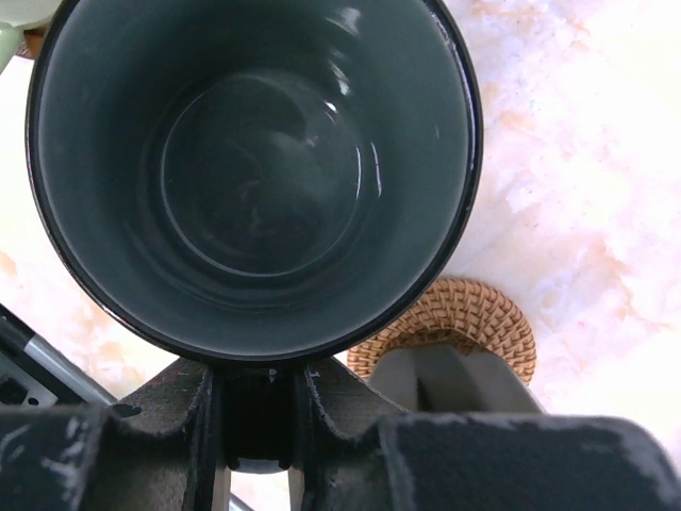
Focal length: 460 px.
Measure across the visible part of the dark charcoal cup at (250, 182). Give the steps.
Physical span ≈ 9.1 cm
Endpoints: (32, 182), (476, 182)
Span in pixels = 476 - 32 = 444 px
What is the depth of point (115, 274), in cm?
10.3
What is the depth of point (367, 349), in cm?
24.6
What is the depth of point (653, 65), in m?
0.192
